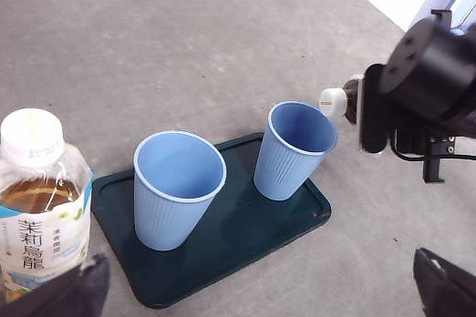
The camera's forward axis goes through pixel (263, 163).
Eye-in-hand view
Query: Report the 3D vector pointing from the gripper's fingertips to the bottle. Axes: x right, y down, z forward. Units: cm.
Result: (-13.3, -2.0, 11.7)
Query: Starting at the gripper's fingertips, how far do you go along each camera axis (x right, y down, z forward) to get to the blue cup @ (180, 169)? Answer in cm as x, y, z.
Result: (-8.6, -2.3, 30.2)
